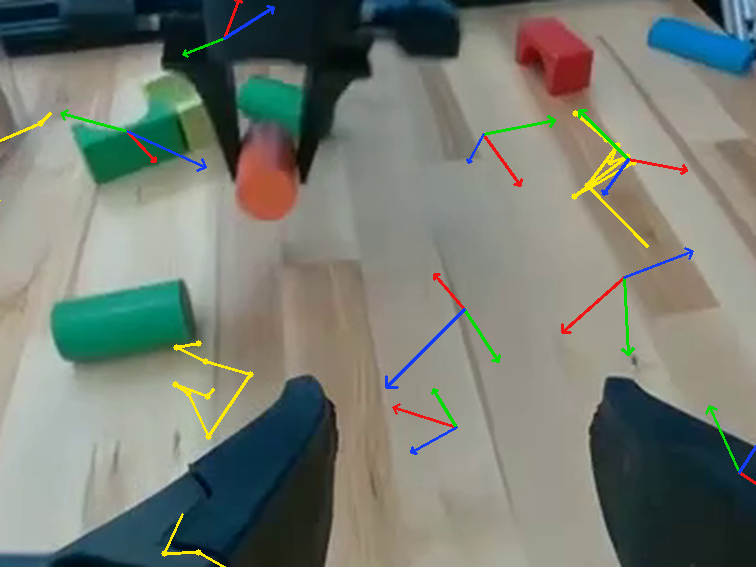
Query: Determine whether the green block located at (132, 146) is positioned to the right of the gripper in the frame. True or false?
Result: false
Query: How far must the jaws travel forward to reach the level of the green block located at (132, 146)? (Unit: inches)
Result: 14.0
